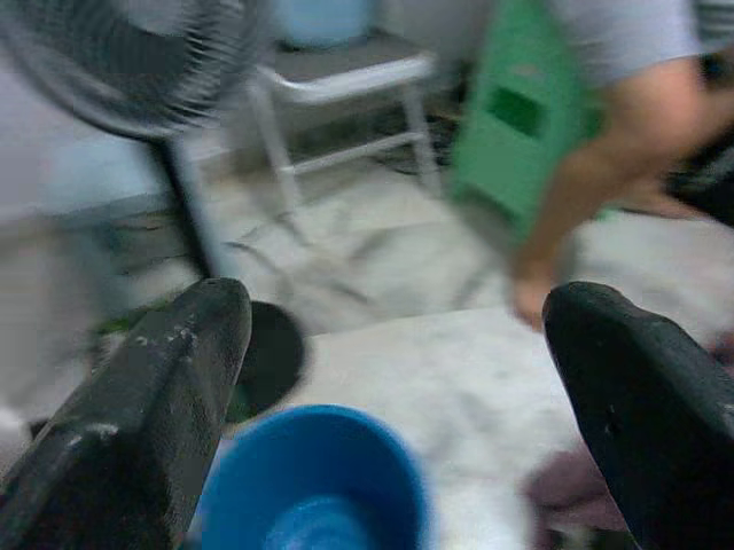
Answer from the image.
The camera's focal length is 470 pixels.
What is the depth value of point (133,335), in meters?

0.069 m

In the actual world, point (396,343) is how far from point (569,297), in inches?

35.0 in

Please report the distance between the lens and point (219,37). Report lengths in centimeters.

47.6 cm

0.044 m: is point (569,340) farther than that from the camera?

Yes

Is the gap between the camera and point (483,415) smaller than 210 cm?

Yes

